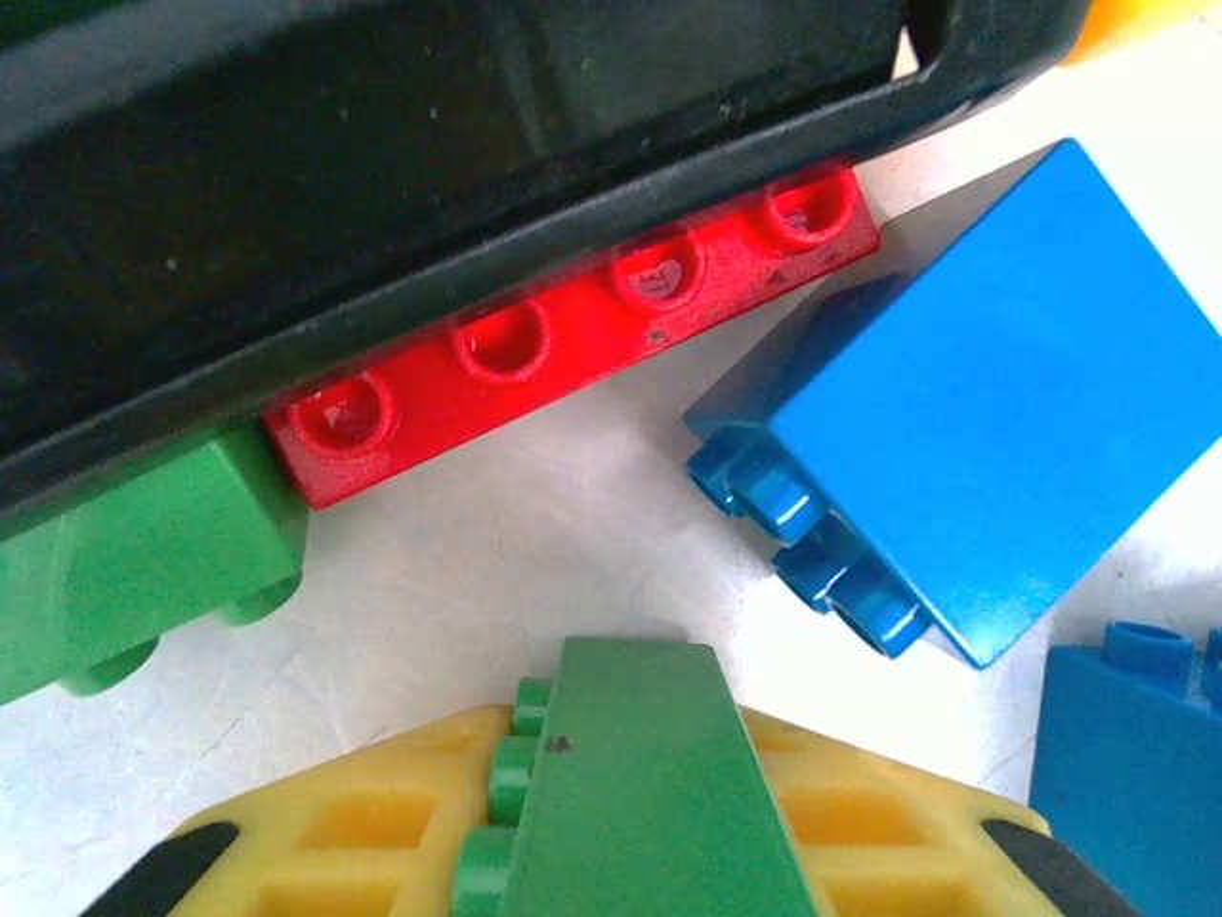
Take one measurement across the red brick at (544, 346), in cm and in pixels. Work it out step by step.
True span ~ 6.2 cm
Edges: (284, 461), (868, 203)
Apparent span = sqrt((868 - 284)**2 + (461 - 203)**2) = 638 px
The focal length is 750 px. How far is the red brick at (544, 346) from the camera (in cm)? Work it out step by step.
Distance = focal length * true span / apparent span = 750 * 6.2 / 638 = 7.3 cm
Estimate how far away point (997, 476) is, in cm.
6.7
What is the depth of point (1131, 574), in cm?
10.5
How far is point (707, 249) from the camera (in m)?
0.073
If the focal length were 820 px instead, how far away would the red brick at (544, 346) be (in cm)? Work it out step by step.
Distance = focal length * true span / apparent span = 820 * 6.2 / 638 = 8.0 cm
